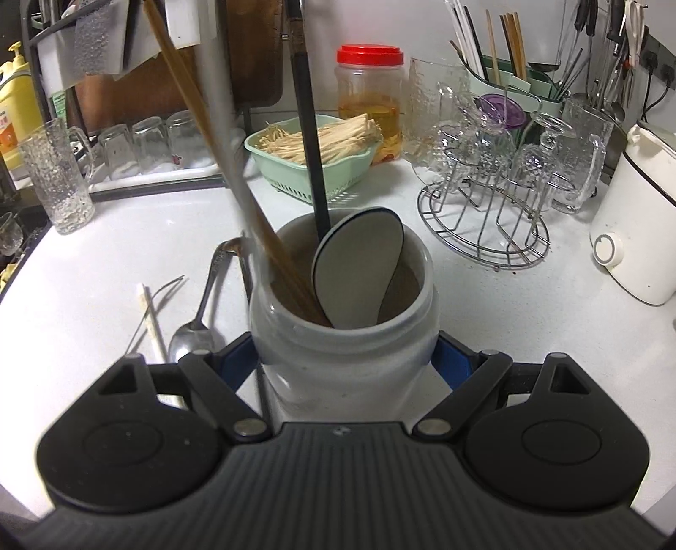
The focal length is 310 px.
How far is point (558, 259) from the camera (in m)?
0.303
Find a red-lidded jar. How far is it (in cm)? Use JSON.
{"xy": [369, 73], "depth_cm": 35.4}
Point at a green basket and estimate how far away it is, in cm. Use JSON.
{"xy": [287, 176], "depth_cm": 32.9}
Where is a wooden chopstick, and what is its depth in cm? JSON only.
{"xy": [278, 254], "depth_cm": 10.2}
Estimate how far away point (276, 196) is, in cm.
37.2
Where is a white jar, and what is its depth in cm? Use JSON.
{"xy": [332, 375], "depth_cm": 9.1}
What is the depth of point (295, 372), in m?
0.093
